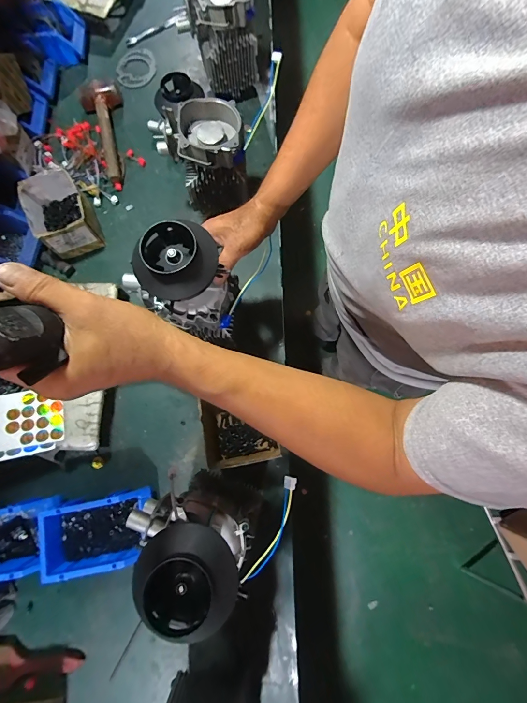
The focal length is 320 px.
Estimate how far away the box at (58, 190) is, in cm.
71.9
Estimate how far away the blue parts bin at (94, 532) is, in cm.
59.3
